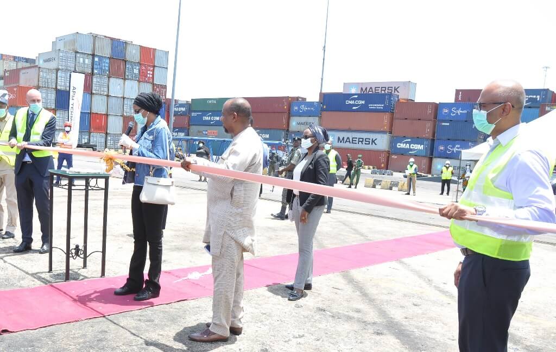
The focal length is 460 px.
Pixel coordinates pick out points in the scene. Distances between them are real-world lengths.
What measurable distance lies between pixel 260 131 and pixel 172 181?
46.6 m

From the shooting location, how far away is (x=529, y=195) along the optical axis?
6.65 feet

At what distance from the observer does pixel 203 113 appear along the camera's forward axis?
2167 inches

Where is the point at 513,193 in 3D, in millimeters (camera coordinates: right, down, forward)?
(1082, 78, 2094)

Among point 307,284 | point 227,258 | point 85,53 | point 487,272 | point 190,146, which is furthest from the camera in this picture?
point 190,146

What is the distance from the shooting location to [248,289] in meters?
4.90

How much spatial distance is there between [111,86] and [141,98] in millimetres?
36322

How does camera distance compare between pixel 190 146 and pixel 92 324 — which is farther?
pixel 190 146

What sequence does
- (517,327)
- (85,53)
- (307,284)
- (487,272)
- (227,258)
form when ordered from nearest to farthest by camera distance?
(487,272) → (227,258) → (517,327) → (307,284) → (85,53)

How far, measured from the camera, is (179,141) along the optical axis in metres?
48.8

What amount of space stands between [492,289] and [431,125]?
42131 millimetres

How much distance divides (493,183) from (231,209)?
1.88 m

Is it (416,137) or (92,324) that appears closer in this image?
(92,324)

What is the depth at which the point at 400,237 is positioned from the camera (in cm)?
902

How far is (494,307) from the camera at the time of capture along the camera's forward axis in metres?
2.16

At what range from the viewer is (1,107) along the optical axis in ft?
19.9

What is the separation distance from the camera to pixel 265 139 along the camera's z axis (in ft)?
163

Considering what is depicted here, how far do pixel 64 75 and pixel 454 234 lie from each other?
38.7 meters

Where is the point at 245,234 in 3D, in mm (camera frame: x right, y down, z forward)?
(-247, 446, 3492)

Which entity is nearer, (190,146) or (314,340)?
(314,340)

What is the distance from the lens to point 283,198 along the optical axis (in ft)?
32.9

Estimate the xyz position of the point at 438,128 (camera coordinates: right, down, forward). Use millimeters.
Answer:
(14656, -4325, 41562)

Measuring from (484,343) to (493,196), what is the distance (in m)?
0.70
